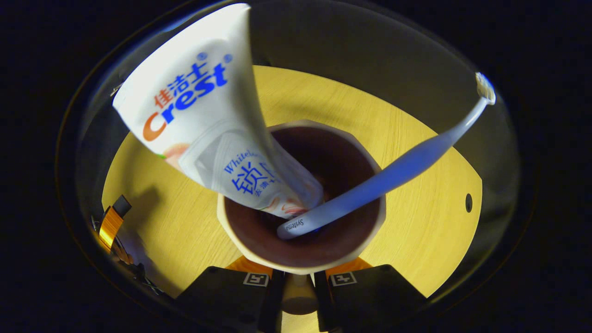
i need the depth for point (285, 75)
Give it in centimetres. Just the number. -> 27.1
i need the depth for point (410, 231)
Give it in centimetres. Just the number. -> 14.9
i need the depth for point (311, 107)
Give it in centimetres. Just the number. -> 23.0
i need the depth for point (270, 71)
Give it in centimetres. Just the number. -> 28.0
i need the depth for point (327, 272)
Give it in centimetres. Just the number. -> 6.9
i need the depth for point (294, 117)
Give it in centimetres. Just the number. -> 22.1
